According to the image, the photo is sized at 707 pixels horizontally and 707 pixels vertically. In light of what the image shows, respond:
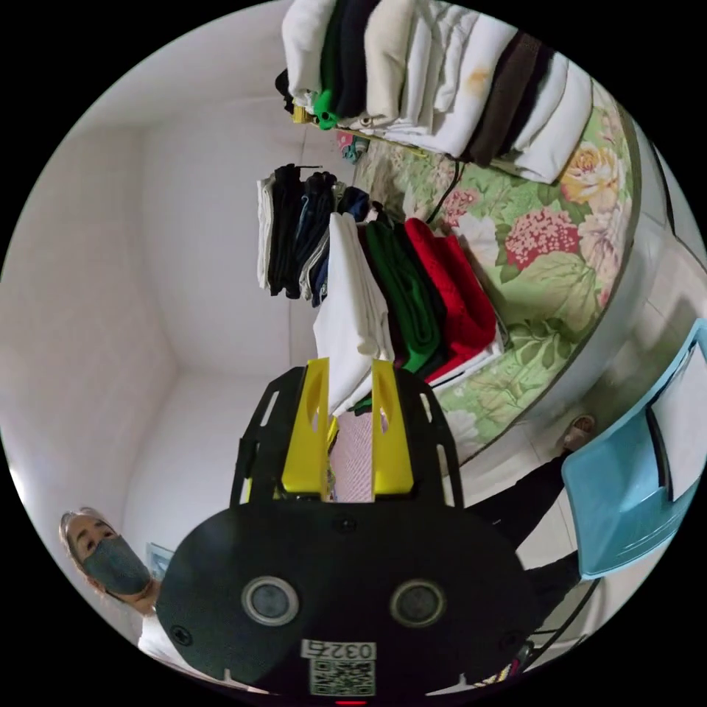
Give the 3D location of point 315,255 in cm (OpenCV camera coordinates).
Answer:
(-10.5, -29.5, 53.4)

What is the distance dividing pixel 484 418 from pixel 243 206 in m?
1.92

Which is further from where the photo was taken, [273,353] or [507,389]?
[273,353]

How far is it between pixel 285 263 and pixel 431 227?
1.300 feet

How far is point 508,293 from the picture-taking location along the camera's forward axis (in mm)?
194

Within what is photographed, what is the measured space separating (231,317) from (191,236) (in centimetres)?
91.2

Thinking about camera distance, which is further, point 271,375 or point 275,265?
point 271,375

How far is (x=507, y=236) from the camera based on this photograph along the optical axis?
0.18 m

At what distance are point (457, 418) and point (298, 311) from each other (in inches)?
75.26

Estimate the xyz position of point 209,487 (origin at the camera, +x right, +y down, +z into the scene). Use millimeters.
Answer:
(-1408, 1236, 1526)

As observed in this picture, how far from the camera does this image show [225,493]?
1.54 m

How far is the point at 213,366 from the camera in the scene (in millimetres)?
2417

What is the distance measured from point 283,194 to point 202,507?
7.862 ft

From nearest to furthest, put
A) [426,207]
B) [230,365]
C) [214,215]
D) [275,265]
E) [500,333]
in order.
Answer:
[500,333] → [426,207] → [275,265] → [214,215] → [230,365]

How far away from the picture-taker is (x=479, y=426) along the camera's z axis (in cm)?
25.7

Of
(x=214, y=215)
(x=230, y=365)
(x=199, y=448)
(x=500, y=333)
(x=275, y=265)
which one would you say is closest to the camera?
(x=500, y=333)

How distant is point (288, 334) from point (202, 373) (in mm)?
1509

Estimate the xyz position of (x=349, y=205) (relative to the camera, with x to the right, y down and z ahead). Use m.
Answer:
(-0.009, -0.369, 0.418)

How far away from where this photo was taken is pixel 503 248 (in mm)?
186

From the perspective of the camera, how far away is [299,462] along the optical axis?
6.5cm

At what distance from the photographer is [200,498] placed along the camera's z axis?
141.5 cm

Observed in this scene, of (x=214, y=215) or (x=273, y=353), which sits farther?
(x=273, y=353)

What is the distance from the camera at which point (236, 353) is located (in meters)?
2.30
